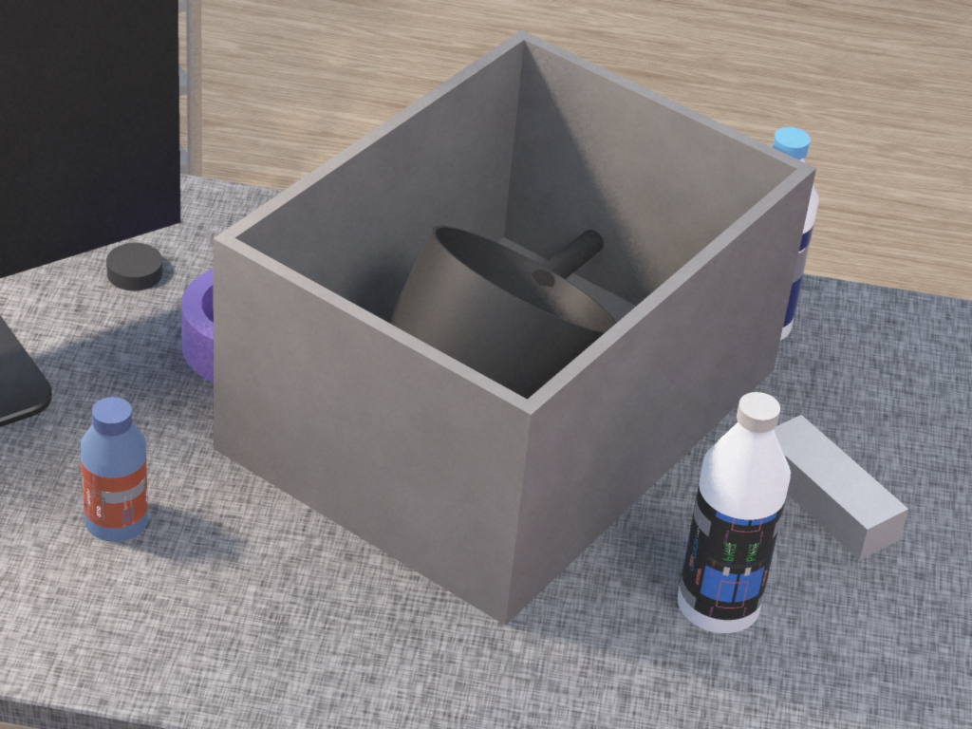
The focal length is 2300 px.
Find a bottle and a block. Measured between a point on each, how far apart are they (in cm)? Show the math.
Bottle: at (736, 521), depth ≈ 170.8 cm
Block: at (838, 491), depth ≈ 186.7 cm
Gap across the image ≈ 10.1 cm
Depth gap = 186.7 - 170.8 = 15.9 cm
Total distance = sqrt(gap across the image^2 + depth gap^2) = sqrt(10.1^2 + 15.9^2) = 18.8 cm
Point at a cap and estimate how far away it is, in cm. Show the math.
Pixel: (134, 267)
Edge pixels: (106, 267), (161, 267)
Span in pixels = 161 - 106 = 55 px
Actual span ≈ 4.8 cm
Depth = focal length * actual span / span in pixels = 2300 * 4.8 / 55 = 200.7 cm
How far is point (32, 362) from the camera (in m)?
1.948
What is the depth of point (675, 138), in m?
1.948
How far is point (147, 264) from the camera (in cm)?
204.9
